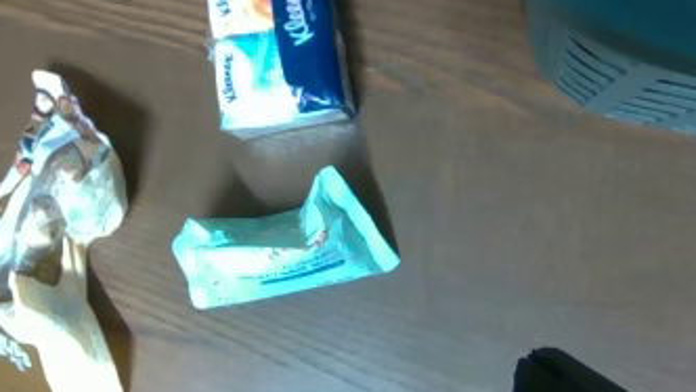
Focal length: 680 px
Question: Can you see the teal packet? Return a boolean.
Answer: True

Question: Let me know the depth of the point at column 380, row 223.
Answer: Around 42.5 centimetres

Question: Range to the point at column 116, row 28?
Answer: Around 45.7 centimetres

